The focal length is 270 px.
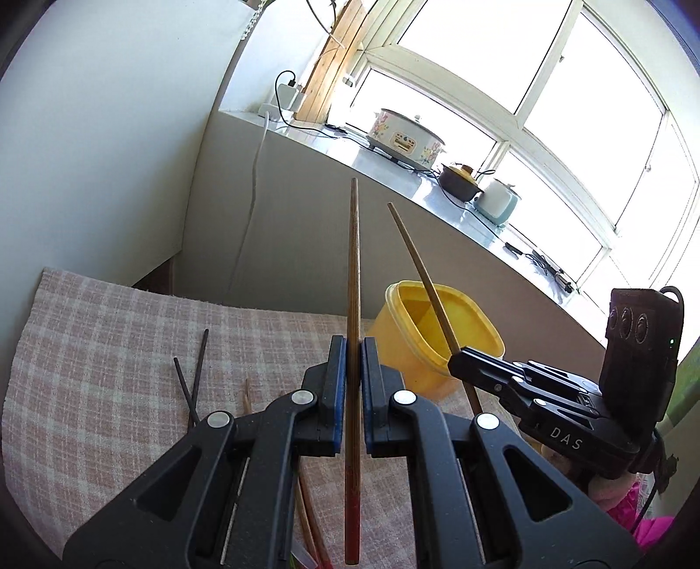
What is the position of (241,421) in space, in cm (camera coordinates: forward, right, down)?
(7.2, -3.5, 4.6)

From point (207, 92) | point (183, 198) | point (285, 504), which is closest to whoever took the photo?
point (285, 504)

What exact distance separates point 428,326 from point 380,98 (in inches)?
40.01

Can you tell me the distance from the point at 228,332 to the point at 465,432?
0.911 ft

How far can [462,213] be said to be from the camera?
0.59m

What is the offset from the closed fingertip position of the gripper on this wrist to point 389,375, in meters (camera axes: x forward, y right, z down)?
(-0.037, 0.014, 0.001)

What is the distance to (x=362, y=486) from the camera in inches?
8.13

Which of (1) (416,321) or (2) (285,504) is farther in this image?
(1) (416,321)

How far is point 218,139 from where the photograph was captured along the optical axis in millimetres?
383

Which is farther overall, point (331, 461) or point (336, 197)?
point (336, 197)

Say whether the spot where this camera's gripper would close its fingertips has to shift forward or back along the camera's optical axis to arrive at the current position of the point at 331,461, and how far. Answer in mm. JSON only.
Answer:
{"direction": "forward", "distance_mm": 88}

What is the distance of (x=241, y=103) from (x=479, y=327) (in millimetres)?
547

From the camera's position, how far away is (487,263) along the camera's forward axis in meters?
0.41

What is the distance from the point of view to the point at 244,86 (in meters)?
0.38

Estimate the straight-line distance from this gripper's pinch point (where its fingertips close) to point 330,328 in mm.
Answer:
243

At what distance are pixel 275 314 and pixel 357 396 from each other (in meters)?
0.26

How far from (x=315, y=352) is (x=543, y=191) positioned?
4.108 ft

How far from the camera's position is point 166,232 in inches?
16.93

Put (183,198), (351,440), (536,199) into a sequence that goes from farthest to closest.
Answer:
(536,199)
(183,198)
(351,440)

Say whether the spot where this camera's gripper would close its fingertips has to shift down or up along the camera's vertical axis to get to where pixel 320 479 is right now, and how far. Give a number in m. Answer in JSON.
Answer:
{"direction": "down", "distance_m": 0.153}

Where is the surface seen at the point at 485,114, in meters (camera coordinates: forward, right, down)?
(0.853, 0.549, -0.666)

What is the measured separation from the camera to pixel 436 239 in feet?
1.34

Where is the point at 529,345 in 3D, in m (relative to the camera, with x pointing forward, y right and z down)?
(0.469, 0.379, 0.146)

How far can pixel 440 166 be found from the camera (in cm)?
90.7

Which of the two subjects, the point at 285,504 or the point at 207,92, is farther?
the point at 207,92

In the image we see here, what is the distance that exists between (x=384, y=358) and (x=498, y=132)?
3.591 feet

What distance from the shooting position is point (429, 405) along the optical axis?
2.95 inches
